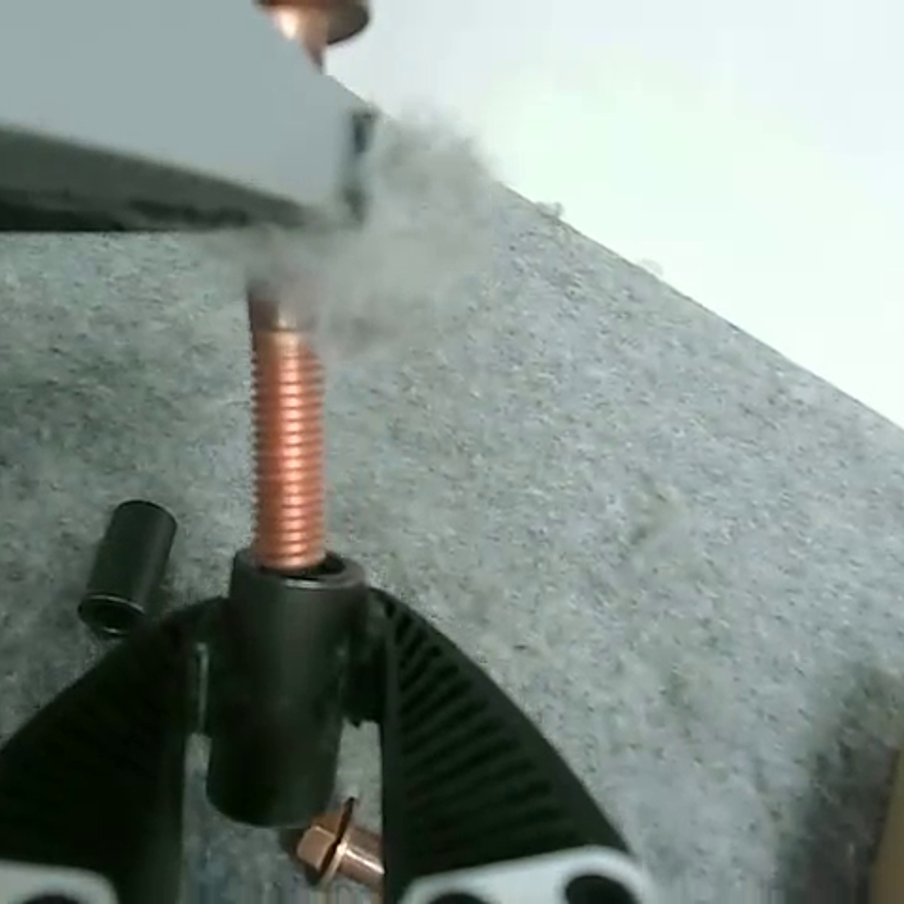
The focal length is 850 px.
Of the spare black sleeve and the loose bolt, the camera is farther from the spare black sleeve.
Width-wise, the spare black sleeve comes in at 18 mm.
The overall length of the spare black sleeve works out to 37 mm.
